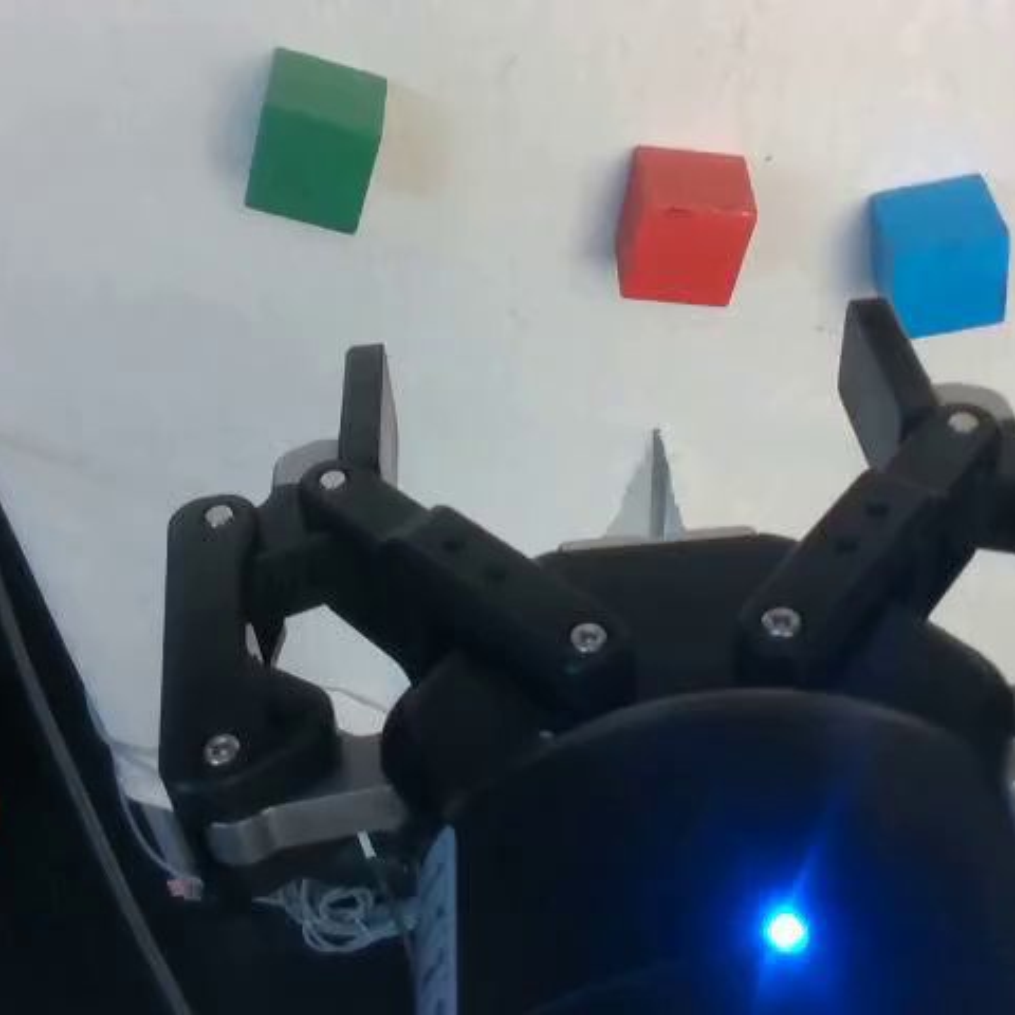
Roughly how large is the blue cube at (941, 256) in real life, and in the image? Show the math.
Real span ≈ 6.5 cm
Endpoints: (928, 184), (955, 328)
Span in pixels = √((955 - 928)² + (328 - 184)²) = 147 px
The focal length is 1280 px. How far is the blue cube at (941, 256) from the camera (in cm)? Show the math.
Depth = focal length × real span / span in pixels = 1280 × 6.5 / 147 = 56.6 cm
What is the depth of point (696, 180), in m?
0.557
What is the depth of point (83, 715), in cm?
119.1
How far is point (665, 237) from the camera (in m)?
0.551
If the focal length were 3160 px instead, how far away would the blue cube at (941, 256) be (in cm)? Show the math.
Depth = focal length × real span / span in pixels = 3160 × 6.5 / 147 = 139.7 cm
